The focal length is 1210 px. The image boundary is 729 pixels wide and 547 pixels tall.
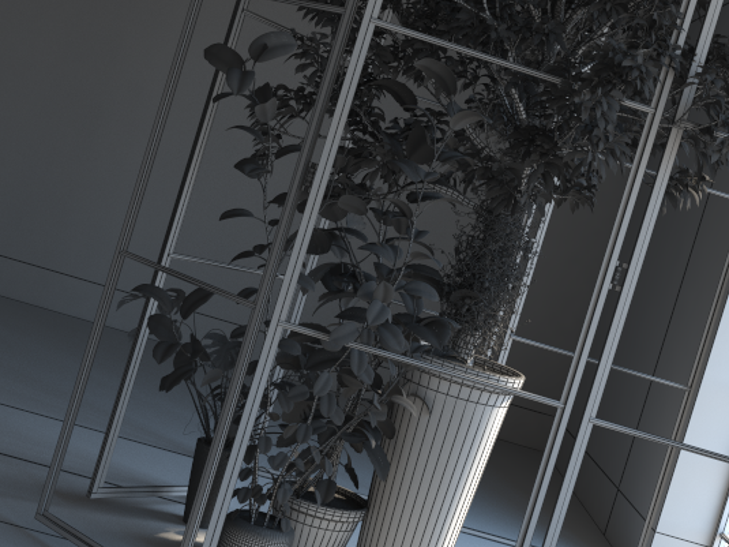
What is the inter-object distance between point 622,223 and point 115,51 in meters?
6.67

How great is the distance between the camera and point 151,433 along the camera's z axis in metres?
7.08

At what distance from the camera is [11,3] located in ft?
32.9

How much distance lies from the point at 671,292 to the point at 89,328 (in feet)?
15.3

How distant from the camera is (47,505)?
16.1ft

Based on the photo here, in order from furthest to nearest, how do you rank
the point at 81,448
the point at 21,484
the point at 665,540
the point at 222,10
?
the point at 222,10 → the point at 665,540 → the point at 81,448 → the point at 21,484

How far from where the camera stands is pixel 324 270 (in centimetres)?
546

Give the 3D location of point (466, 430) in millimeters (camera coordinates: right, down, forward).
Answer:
(433, 661, 5099)

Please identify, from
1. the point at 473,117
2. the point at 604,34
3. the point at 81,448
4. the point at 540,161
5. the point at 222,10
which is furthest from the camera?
the point at 222,10

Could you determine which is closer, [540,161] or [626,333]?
[540,161]

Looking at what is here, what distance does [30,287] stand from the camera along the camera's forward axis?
401 inches

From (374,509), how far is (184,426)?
249cm

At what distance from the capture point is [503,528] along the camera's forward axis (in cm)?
718

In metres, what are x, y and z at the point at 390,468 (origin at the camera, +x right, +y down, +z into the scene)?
(0.11, 0.83, 5.19)

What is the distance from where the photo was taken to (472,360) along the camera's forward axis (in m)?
5.27

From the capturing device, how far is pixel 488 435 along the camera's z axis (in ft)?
17.0

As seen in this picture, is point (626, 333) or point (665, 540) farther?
point (626, 333)

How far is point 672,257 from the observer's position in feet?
26.4

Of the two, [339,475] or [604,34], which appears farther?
[339,475]

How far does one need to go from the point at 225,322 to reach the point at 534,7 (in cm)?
596

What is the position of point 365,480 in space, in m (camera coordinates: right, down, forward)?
(0.01, 1.25, 7.39)

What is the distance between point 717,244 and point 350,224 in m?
2.63

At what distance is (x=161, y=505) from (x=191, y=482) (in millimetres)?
284
